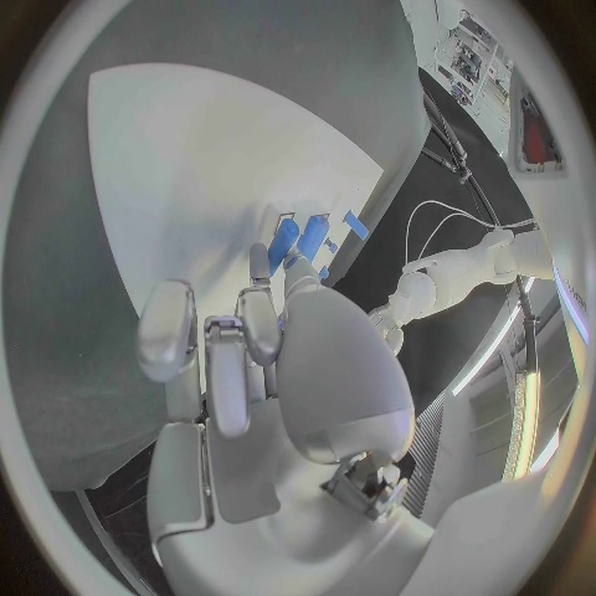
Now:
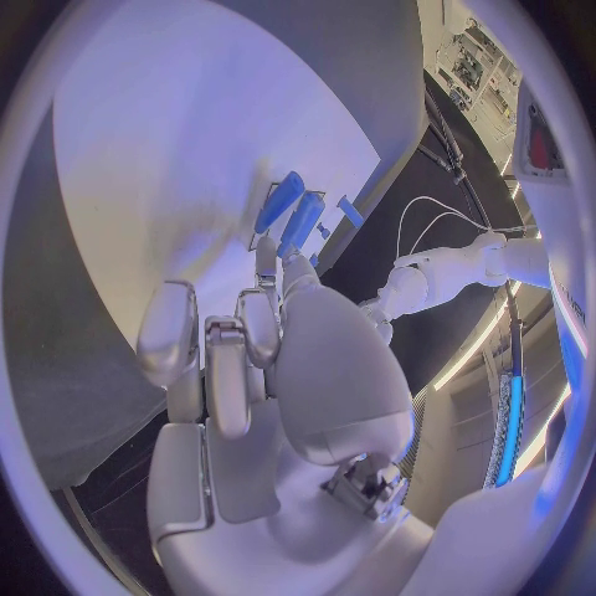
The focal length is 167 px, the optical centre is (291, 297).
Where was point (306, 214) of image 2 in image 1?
[313, 234]
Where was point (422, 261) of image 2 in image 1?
[430, 265]
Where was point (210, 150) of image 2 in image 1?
[225, 192]
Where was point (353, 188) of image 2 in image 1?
[357, 202]
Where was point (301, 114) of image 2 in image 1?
[302, 149]
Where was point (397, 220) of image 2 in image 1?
[404, 227]
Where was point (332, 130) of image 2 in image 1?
[332, 156]
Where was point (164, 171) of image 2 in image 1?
[187, 213]
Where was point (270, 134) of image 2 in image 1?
[275, 171]
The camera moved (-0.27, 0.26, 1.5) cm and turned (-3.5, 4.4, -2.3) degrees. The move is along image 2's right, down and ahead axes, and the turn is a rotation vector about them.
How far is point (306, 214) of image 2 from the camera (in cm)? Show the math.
Match in image 1: (313, 234)
Lens distortion: too large to triangulate
Estimated depth ≈ 13.6 cm
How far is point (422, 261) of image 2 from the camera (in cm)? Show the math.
Match in image 1: (430, 265)
Lens distortion: too large to triangulate
Estimated depth ≈ 32.8 cm
